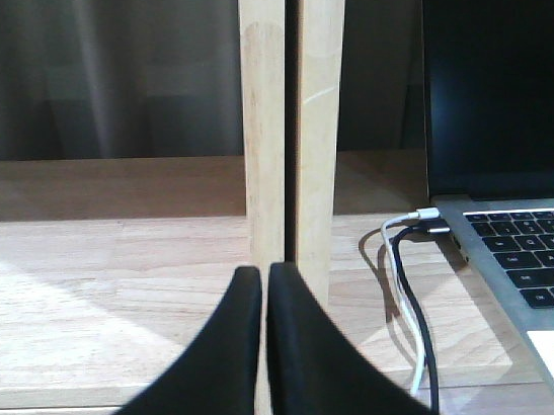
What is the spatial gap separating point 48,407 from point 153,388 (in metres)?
0.271

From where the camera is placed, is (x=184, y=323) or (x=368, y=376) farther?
(x=184, y=323)

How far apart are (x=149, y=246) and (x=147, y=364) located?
0.396 feet

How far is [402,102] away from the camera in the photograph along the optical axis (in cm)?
61.0

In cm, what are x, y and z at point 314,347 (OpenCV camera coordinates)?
(0.6, 2.2, 8.2)

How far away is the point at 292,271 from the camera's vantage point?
0.112 metres

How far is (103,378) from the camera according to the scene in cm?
29.8

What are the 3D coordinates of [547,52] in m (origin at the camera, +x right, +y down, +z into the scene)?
(0.233, -0.134, 0.432)

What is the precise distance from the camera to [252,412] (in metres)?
0.064

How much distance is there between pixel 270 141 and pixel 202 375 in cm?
15.7

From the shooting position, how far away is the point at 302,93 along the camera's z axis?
214mm

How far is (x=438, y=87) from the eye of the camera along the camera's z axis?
43.3 cm

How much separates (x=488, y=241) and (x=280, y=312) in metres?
0.336

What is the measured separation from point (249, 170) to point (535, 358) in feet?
0.673

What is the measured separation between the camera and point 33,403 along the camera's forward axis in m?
0.296

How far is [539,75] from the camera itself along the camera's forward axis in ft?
1.429

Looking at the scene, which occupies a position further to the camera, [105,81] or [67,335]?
[105,81]

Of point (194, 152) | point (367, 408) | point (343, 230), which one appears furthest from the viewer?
point (194, 152)

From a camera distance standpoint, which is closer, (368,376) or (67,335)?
(368,376)

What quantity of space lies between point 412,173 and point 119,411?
479 mm

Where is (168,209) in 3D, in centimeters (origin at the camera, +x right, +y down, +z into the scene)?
(-9.8, 0.1, 45.4)

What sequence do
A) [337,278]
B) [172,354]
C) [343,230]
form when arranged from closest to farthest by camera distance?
[172,354] < [337,278] < [343,230]

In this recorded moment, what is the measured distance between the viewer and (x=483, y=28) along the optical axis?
1.394ft
